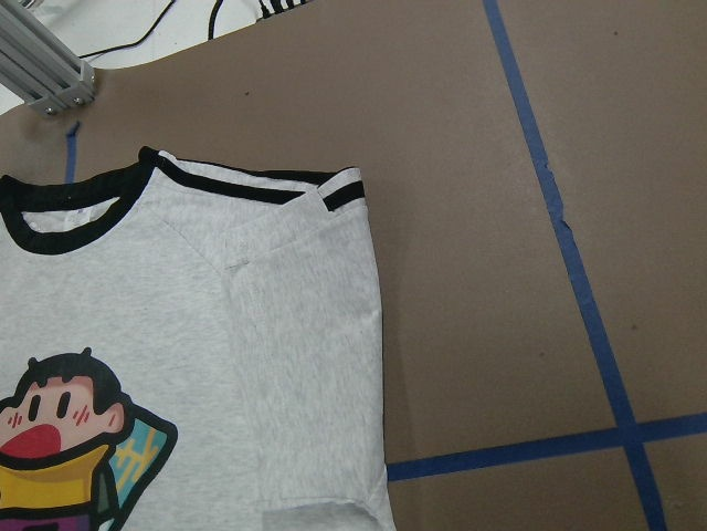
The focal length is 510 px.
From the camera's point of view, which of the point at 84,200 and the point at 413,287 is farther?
the point at 84,200

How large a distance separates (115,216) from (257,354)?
0.631 feet

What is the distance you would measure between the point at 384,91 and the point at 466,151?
0.090 m

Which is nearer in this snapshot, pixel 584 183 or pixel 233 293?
pixel 584 183

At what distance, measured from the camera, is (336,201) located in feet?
1.181

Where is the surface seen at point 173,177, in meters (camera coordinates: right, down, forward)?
(-0.154, -0.073, 0.434)

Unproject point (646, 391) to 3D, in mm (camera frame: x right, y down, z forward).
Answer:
(164, 71, 286)

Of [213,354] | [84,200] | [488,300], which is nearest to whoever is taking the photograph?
[488,300]

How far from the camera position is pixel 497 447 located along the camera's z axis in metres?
0.298

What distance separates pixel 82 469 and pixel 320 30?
40.1 centimetres

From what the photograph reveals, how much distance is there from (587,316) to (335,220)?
6.87 inches

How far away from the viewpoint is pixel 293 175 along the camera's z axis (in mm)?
407

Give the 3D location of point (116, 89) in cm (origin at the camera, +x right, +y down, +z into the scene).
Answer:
(-23.3, -17.1, 49.9)

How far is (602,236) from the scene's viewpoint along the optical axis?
32.3 centimetres

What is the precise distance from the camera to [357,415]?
323mm

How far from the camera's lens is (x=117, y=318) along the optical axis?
40.5 cm

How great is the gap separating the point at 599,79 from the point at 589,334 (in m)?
0.185

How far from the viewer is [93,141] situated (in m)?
0.486

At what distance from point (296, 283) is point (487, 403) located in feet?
0.506

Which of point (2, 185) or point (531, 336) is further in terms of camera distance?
point (2, 185)

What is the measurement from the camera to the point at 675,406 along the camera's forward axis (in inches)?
11.02

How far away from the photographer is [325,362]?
0.343m

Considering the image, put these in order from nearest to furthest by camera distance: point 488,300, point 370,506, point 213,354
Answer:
point 370,506
point 488,300
point 213,354
